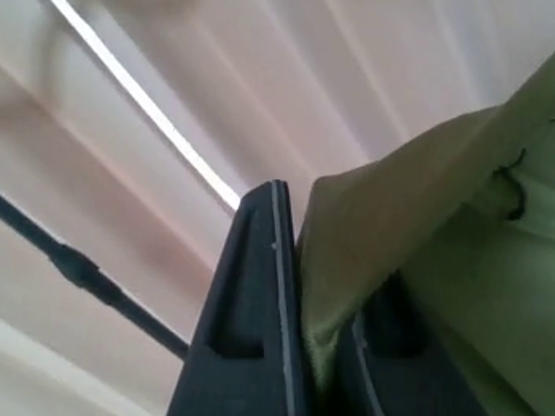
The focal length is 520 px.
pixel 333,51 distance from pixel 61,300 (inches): 22.7
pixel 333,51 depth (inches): 29.0
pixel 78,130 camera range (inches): 28.1
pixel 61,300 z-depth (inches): 33.0
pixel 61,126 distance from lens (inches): 28.0
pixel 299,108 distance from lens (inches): 30.0
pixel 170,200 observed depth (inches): 31.4
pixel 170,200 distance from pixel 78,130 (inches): 6.6
